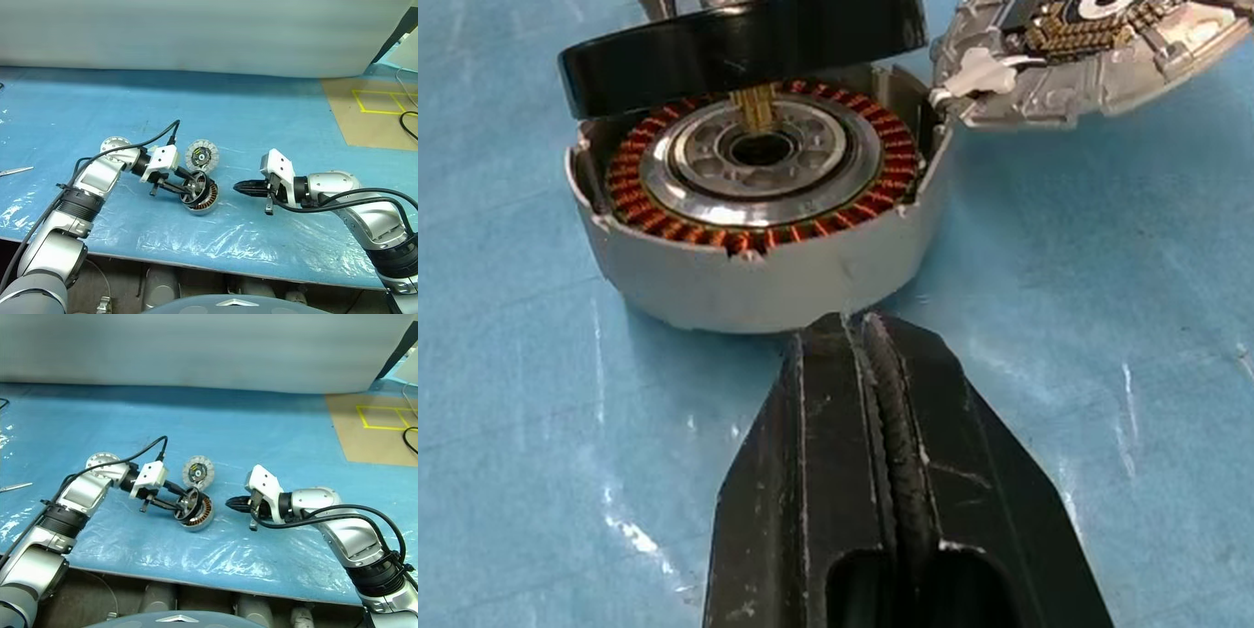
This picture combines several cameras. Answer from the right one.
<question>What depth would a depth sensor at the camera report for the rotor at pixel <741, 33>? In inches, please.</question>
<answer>4.7 inches, roughly.</answer>
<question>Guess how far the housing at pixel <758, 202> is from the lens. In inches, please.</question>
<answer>Somewhere near 6.1 inches.</answer>
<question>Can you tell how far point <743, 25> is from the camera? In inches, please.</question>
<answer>Close to 4.7 inches.</answer>
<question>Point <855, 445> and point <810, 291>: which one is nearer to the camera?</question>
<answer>Looks like point <855, 445>.</answer>
